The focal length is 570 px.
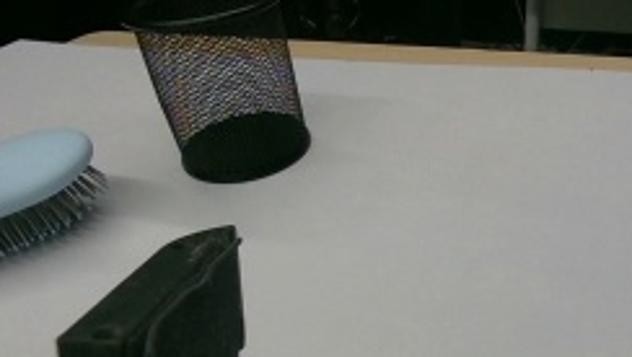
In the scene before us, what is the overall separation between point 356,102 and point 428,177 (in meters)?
0.120

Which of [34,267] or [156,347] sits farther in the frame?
[34,267]

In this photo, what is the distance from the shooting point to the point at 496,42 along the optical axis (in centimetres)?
183.8

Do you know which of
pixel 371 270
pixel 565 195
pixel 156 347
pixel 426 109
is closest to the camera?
pixel 156 347

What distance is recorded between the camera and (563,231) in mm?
261

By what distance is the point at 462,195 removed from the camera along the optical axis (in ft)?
0.986

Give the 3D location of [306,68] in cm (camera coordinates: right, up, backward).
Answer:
(-0.5, 9.3, -49.5)

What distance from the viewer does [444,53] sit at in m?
0.544

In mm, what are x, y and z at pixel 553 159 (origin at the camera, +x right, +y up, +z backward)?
(140, 12, -316)

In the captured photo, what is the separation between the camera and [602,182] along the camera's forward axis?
0.289m

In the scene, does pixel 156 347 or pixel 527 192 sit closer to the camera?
pixel 156 347

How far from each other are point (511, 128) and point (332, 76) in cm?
16.9

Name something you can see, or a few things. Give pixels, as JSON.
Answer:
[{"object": "mesh cup", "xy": [224, 78]}]

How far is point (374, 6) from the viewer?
1.938 meters

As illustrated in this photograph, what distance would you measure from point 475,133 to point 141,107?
0.870 feet

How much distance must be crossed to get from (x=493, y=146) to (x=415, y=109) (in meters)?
0.076

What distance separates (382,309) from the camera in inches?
9.48

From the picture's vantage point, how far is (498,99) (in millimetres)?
390
